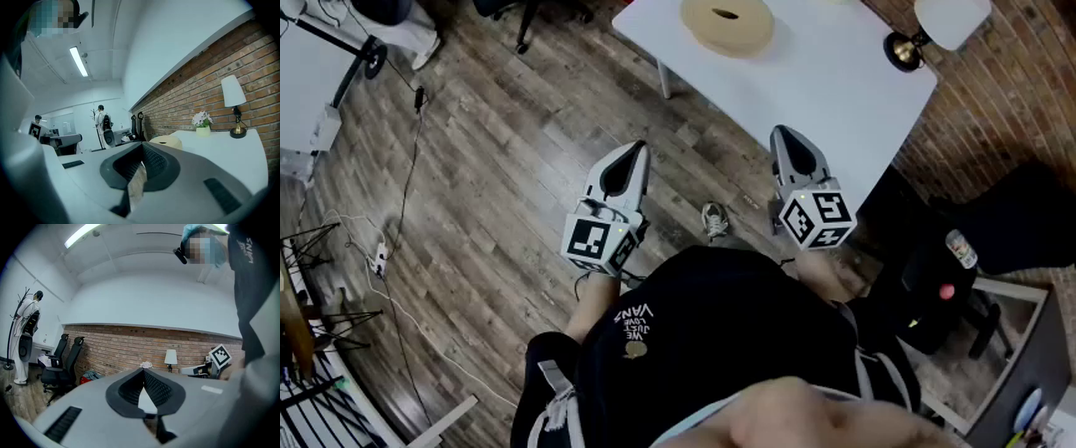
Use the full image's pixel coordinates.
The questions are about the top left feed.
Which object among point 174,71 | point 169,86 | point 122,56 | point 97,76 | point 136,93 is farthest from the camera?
point 97,76

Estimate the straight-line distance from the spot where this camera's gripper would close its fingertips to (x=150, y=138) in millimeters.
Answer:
1663

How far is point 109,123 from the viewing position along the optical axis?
1.875m

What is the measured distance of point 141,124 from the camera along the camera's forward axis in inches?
52.85

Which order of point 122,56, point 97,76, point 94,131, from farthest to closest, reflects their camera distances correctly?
1. point 97,76
2. point 94,131
3. point 122,56

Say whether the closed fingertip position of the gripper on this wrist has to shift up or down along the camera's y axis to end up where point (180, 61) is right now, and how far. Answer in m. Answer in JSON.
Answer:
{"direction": "up", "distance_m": 0.497}

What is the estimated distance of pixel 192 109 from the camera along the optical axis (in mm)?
589

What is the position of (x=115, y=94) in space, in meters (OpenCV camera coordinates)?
(-1.250, -0.761, 3.002)

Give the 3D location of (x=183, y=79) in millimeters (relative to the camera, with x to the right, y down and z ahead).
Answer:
(458, -332, 617)

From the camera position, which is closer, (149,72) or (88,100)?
(149,72)

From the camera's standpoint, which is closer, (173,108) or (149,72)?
(173,108)

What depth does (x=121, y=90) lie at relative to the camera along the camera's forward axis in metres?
3.129

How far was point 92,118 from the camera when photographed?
2415mm

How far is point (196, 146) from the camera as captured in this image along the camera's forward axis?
352mm

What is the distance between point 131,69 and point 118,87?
5.838 ft

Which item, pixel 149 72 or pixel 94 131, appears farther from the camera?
pixel 94 131

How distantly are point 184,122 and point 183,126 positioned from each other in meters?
0.066

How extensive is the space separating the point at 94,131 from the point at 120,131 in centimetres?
115.6

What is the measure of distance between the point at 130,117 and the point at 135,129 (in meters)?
0.953

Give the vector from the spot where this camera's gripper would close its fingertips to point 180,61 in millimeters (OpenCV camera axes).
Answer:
(361, -494, 366)

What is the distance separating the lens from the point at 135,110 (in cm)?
243.4

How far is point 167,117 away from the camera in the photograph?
0.954 metres

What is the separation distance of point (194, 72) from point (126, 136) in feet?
6.882

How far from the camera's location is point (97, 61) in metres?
1.883

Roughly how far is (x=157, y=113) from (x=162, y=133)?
38.0cm

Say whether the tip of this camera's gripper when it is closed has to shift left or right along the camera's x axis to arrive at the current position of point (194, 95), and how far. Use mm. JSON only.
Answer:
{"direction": "right", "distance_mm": 533}

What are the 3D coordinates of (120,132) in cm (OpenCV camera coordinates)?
(-75.2, 80.5, 226.0)
